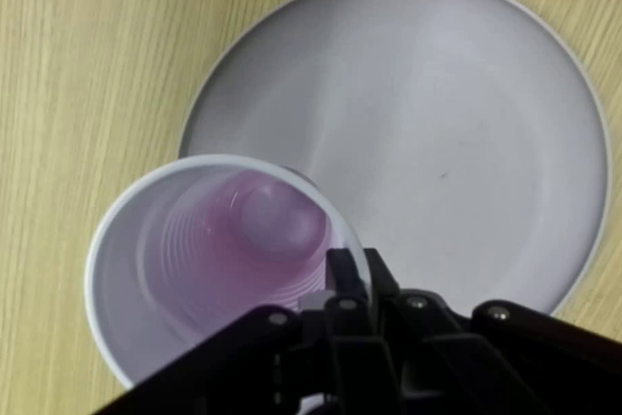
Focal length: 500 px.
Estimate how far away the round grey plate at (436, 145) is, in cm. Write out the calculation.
Real size ≈ 24.8 cm
Opposite edges: (255, 25), (603, 227)
Size in the image = √((603 − 255)² + (227 − 25)²) = 402 px
Depth = focal length × real size ÷ size in the image = 500 × 24.8 ÷ 402 = 30.8 cm
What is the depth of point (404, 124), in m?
0.31
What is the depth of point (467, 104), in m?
0.30
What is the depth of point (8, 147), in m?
0.35
